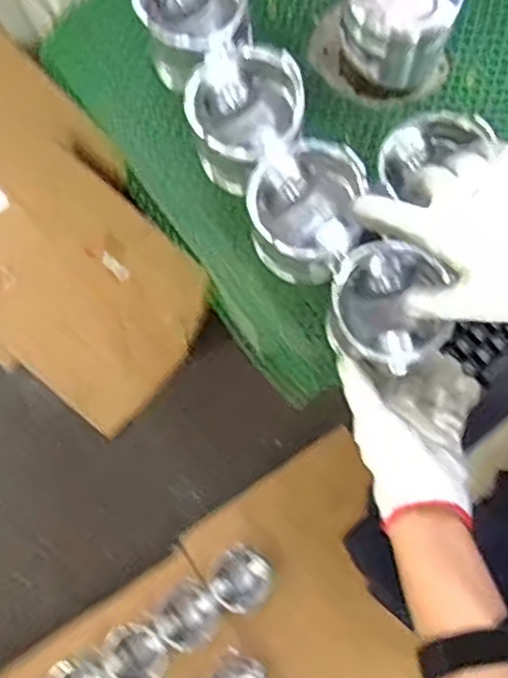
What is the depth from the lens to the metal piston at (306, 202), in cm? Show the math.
Edge pixels: (306, 137), (306, 285)
True span across the line of sight ≈ 11.9 cm
Span in pixels = 285 − 137 = 148 px
Focal length ≈ 700 px
Distance from the camera = focal length × true span / span in pixels = 700 × 11.9 / 148 = 56.3 cm
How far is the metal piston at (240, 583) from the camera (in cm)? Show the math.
Edge pixels: (258, 552), (224, 609)
True span across the line of sight ≈ 10.8 cm
Span in pixels = √((258 − 224)² + (609 − 552)²) = 66 px
Distance from the camera = focal length × true span / span in pixels = 700 × 10.8 / 66 = 114.5 cm
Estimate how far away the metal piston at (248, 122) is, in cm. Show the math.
Edge pixels: (243, 45), (243, 196)
True span across the line of sight ≈ 12.3 cm
Span in pixels = 196 − 45 = 151 px
Distance from the camera = focal length × true span / span in pixels = 700 × 12.3 / 151 = 57.0 cm
